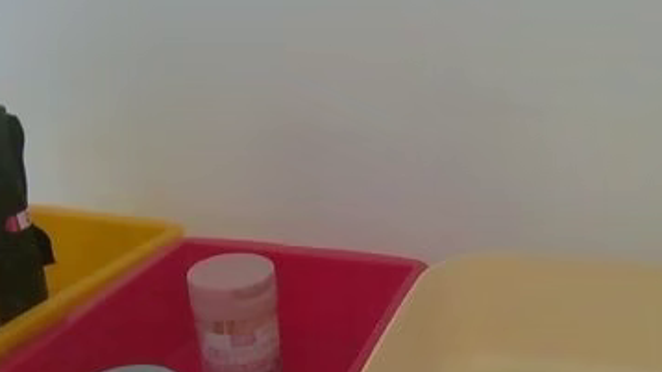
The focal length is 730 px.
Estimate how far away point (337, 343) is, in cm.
48.5
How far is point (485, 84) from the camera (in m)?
0.481
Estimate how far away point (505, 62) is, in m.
0.471
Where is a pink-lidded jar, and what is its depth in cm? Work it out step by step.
Position in the image: (230, 285)
Edge pixels: (198, 333), (279, 325)
Size in the image = √((279 − 198)² + (333 − 325)²) = 81 px
Physical size ≈ 4.6 cm
Depth = focal length × physical size / size in the image = 730 × 4.6 / 81 = 41.5 cm
